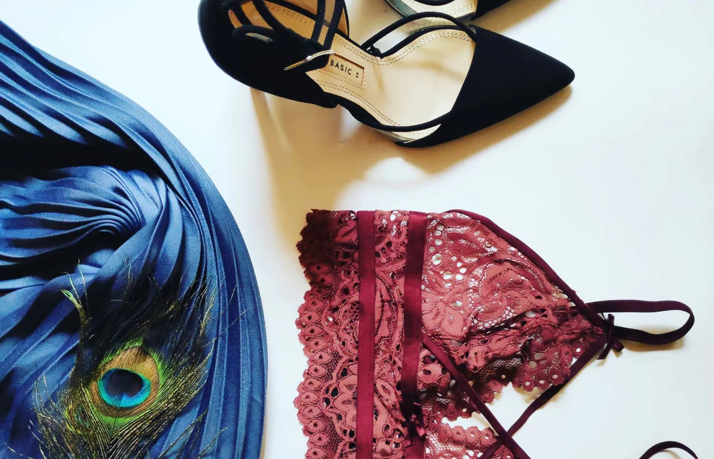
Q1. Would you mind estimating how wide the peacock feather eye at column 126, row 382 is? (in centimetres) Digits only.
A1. 4.3

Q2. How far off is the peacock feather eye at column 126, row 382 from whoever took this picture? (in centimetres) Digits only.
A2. 30.4

